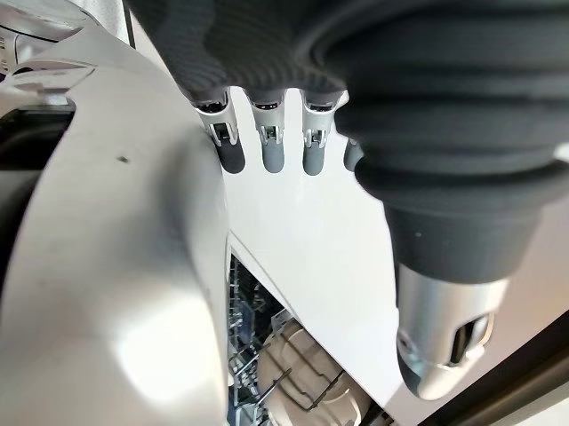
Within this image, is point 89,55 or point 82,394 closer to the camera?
point 82,394

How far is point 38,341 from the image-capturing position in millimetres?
66

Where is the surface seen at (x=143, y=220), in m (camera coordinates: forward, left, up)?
(0.092, 0.048, 0.003)

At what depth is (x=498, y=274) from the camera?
0.064 meters

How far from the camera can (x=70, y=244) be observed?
0.264 feet

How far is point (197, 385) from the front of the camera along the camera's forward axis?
82 mm

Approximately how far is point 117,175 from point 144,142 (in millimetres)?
22

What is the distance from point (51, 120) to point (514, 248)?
172mm

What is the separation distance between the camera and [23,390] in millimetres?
62

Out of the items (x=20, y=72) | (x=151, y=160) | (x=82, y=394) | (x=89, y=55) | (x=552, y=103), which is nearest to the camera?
(x=552, y=103)

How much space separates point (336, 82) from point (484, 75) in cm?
3.0

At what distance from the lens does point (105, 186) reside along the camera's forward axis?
0.311 ft

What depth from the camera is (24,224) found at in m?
0.080

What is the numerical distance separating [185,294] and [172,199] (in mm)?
36

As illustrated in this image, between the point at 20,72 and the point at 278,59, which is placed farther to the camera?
the point at 20,72

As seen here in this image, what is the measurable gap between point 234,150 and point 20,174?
0.085 meters

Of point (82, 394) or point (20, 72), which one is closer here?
point (82, 394)

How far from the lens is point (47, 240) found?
0.079 meters

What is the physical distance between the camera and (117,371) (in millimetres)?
71

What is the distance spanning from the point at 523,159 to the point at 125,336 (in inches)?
3.86

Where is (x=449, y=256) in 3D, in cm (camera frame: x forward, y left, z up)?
(6.4, -3.6, -0.6)

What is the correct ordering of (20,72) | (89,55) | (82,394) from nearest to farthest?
(82,394) < (20,72) < (89,55)

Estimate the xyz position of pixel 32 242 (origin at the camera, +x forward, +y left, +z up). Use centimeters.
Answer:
(7.8, 7.2, -0.4)
